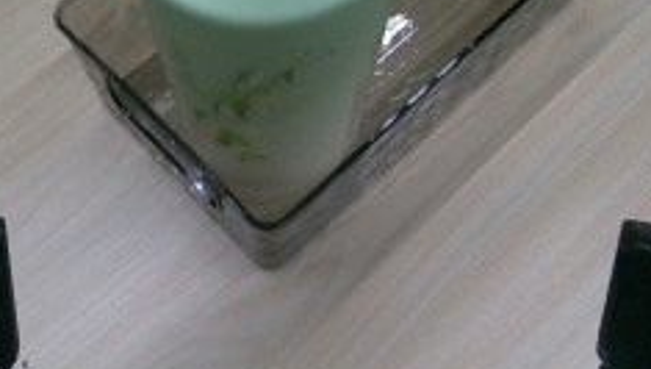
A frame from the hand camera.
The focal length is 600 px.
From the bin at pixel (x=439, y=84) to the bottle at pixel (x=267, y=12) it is fourteen centimetres.
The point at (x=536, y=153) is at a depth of thirty-five centimetres.
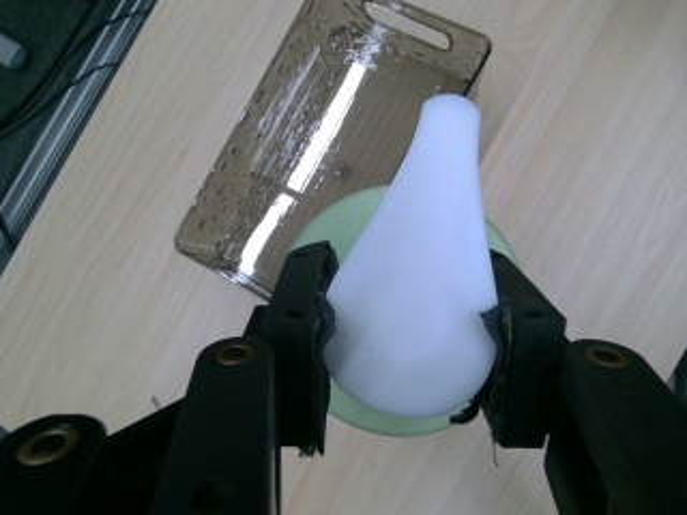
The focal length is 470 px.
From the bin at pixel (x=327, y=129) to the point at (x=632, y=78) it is twenty-eight centimetres.
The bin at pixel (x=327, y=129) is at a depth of forty-four centimetres.
